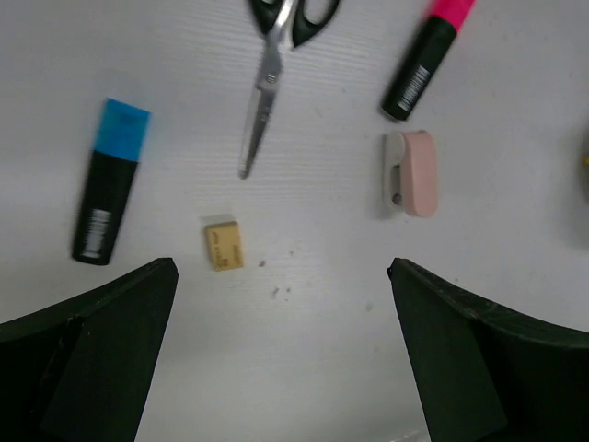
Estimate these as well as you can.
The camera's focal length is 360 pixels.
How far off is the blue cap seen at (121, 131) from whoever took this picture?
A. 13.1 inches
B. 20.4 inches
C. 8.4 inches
C. 8.4 inches
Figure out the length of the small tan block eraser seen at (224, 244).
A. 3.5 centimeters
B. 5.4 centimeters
A. 3.5 centimeters
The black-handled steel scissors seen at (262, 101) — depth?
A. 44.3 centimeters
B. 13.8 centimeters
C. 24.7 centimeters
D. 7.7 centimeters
C. 24.7 centimeters
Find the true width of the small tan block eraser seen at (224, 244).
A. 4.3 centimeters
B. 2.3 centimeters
B. 2.3 centimeters
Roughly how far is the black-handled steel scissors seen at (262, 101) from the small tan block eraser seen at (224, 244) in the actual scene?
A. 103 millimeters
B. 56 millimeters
A. 103 millimeters
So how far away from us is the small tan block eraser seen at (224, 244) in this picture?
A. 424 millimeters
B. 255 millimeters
B. 255 millimeters
